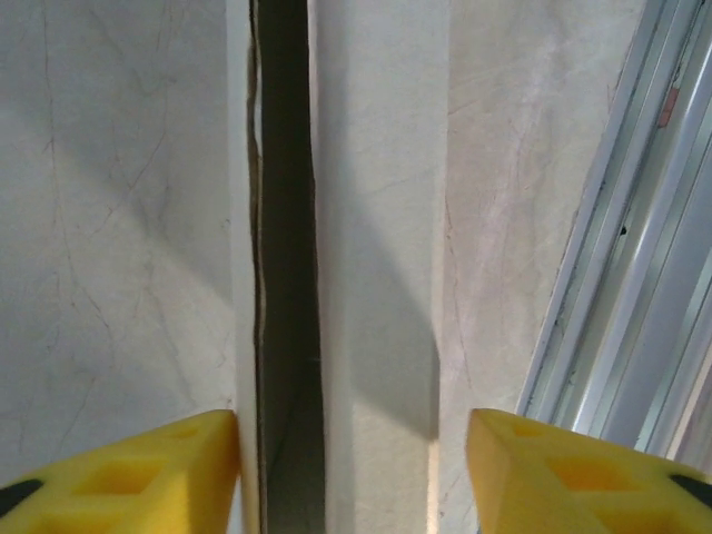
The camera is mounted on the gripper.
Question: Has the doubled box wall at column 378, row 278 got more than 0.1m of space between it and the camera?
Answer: no

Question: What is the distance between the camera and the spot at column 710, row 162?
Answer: 0.221m

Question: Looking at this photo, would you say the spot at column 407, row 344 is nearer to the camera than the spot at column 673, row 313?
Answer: yes

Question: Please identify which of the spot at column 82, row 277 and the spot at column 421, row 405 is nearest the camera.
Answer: the spot at column 421, row 405

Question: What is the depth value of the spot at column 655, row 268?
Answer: 0.229m

